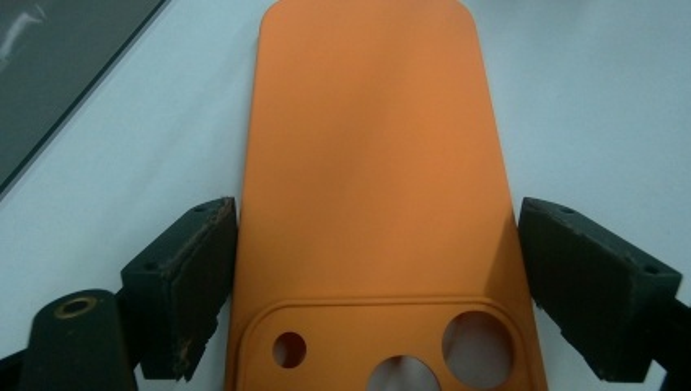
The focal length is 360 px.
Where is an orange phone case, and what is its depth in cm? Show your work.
Pixel: (380, 250)
Opposite edges: (243, 195), (509, 195)
Size in pixels = 509 - 243 = 266 px
True size ≈ 6.6 cm
Distance = focal length × true size / size in pixels = 360 × 6.6 / 266 = 8.9 cm
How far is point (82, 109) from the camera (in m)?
0.122
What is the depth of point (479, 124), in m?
0.096
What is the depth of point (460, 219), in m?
0.086
